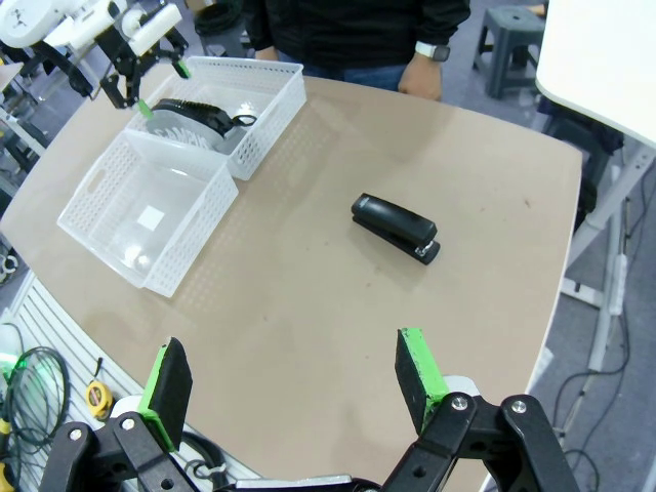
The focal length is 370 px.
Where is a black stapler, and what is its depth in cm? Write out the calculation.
Pixel: (400, 226)
Endpoints: (358, 200), (439, 249)
Span in pixels = √((439 - 358)² + (249 - 200)²) = 95 px
True span ≈ 11.8 cm
Depth = focal length × true span / span in pixels = 370 × 11.8 / 95 = 46.0 cm
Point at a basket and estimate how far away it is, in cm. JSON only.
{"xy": [147, 207], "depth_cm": 58.5}
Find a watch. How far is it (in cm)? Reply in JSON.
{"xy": [436, 51], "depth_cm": 57.7}
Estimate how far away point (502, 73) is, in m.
1.530
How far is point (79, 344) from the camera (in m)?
0.670
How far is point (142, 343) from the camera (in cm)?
48.1
